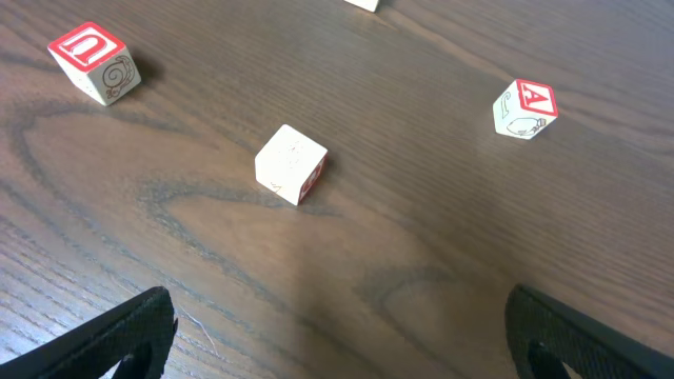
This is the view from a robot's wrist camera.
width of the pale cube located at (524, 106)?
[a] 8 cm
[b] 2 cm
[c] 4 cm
c
